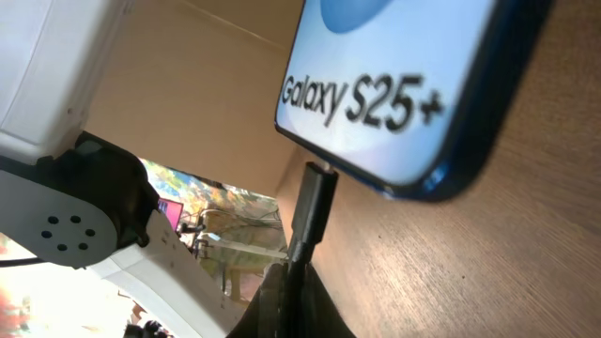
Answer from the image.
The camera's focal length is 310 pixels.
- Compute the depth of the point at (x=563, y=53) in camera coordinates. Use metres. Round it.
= 0.26
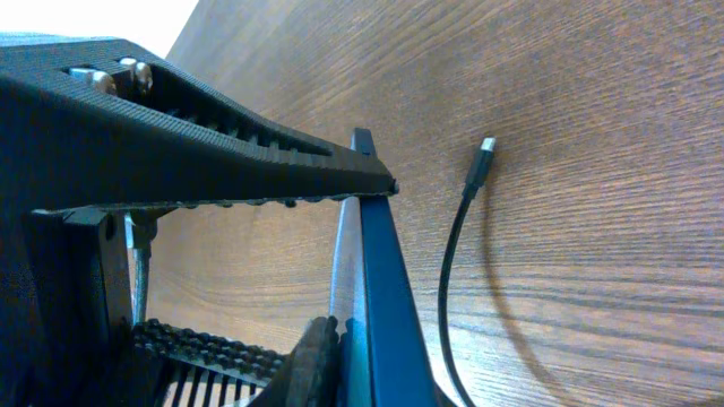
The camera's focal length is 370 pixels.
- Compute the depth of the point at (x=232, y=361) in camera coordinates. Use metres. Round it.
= 0.13
